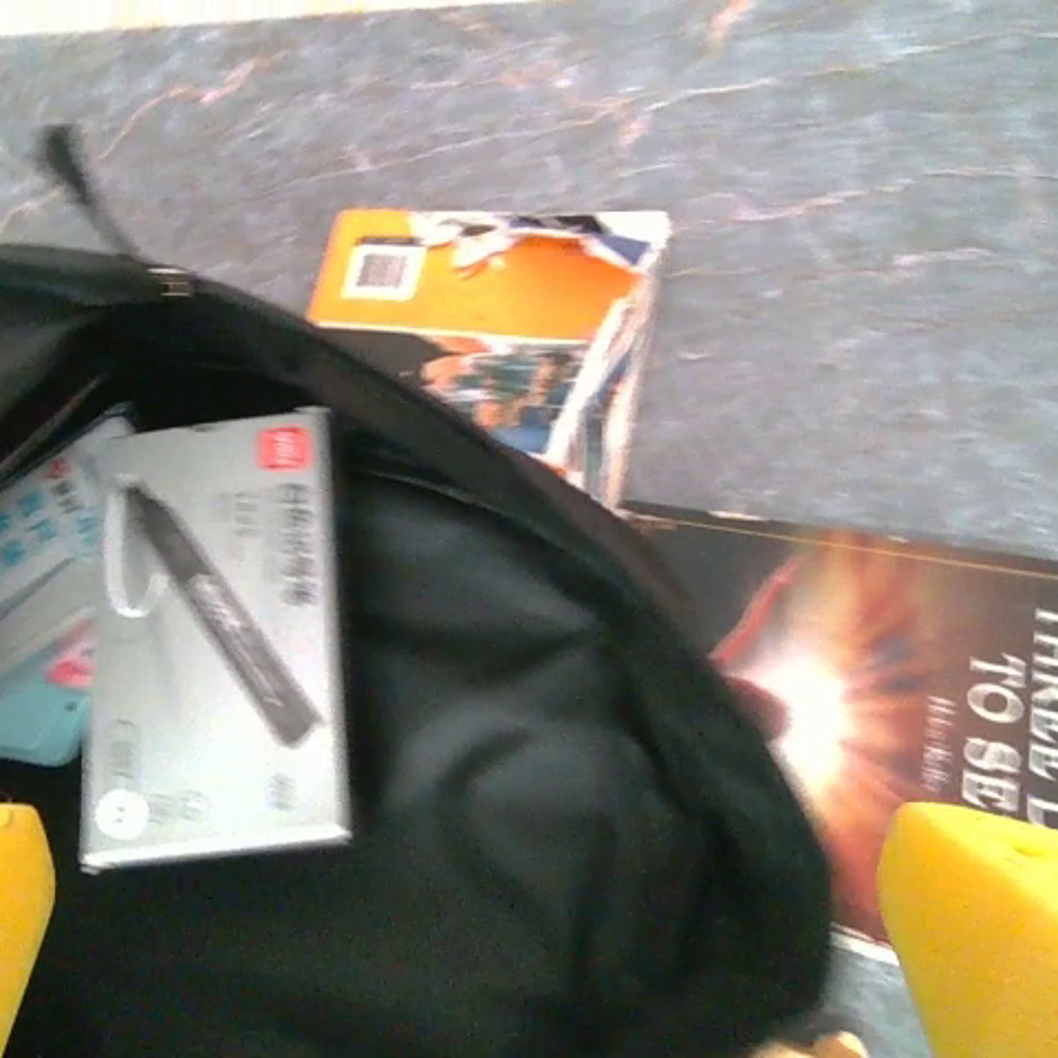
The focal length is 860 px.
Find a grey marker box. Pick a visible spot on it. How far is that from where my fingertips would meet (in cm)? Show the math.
Where the fingertips would meet: pixel (464, 846), depth ≈ 9.3 cm
Grey marker box: pixel (214, 748), depth ≈ 27.5 cm
Forward = object depth - fingertip depth = 27.5 - 9.3 = 18.2 cm
Right of the fingertips ≈ -7.9 cm
Down from the fingertips ≈ 3.7 cm
Total distance = √(forward² + right² + down²) = √(18.2² + (-7.9)² + 3.7²) = 20.2 cm
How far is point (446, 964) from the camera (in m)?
0.284
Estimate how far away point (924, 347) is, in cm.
34.3
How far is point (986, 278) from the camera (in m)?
0.345
